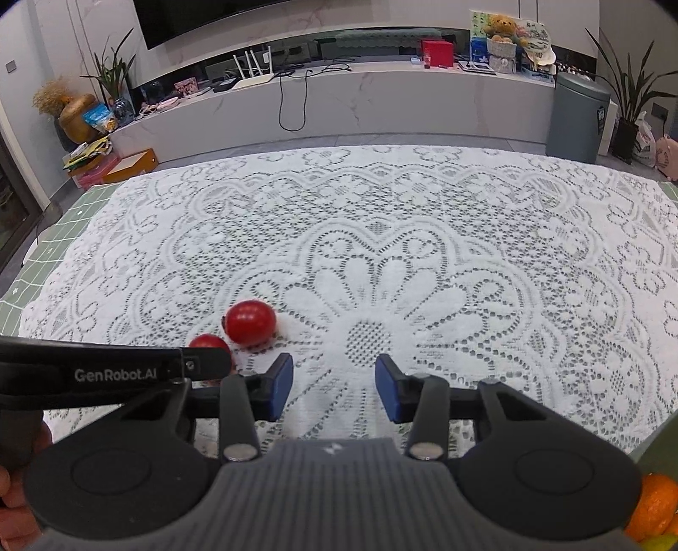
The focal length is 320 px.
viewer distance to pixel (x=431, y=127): 126.2 cm
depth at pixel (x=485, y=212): 26.8 cm
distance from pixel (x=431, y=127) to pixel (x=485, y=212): 122.2 cm
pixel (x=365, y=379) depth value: 18.3 cm
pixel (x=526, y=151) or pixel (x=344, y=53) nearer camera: Pixel (x=526, y=151)
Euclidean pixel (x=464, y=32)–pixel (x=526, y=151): 68.0 cm
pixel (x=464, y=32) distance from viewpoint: 107.9 cm
